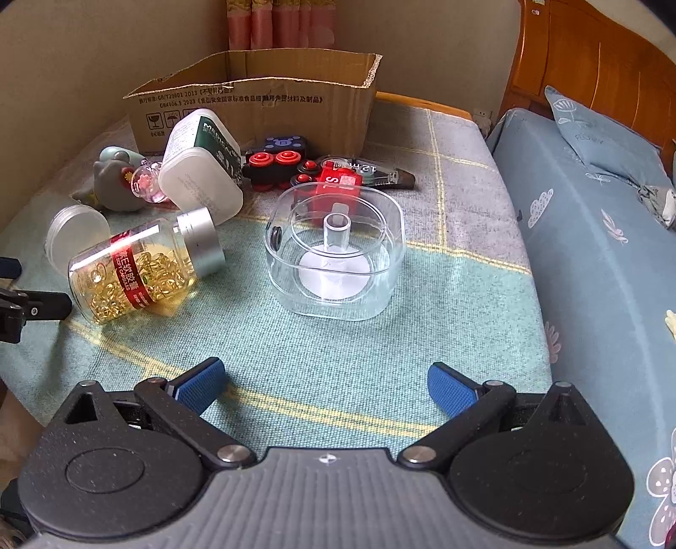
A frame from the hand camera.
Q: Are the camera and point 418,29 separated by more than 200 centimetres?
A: Nope
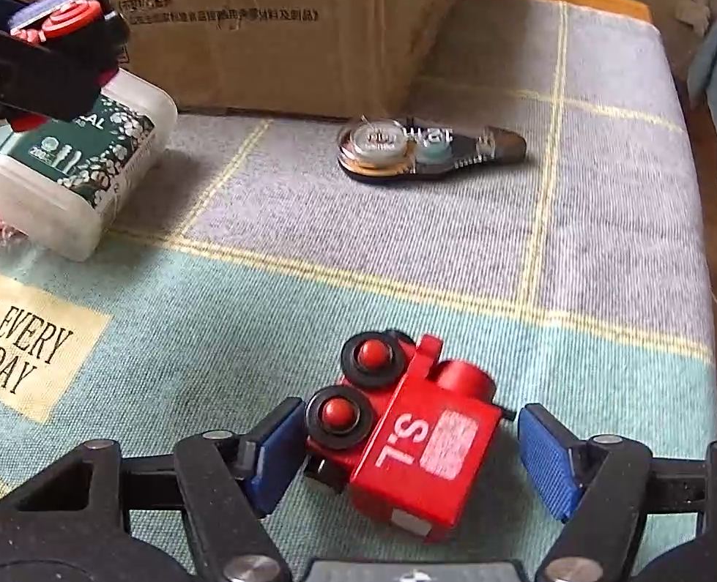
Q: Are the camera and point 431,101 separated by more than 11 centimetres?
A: Yep
